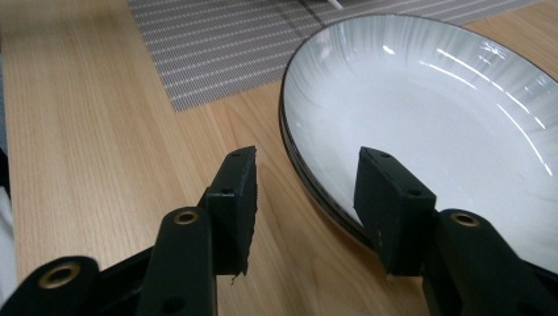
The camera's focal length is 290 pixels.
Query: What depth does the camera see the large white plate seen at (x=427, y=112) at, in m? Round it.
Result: Estimated at 0.19 meters.
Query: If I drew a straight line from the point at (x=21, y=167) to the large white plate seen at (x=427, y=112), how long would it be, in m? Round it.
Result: Straight line: 0.25 meters.
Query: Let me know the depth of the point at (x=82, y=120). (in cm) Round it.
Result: Looks like 18 centimeters.
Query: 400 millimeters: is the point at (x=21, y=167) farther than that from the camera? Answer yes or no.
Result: no
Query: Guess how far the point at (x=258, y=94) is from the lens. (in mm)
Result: 202 millimeters, roughly.
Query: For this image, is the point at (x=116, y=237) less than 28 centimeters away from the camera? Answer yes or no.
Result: yes
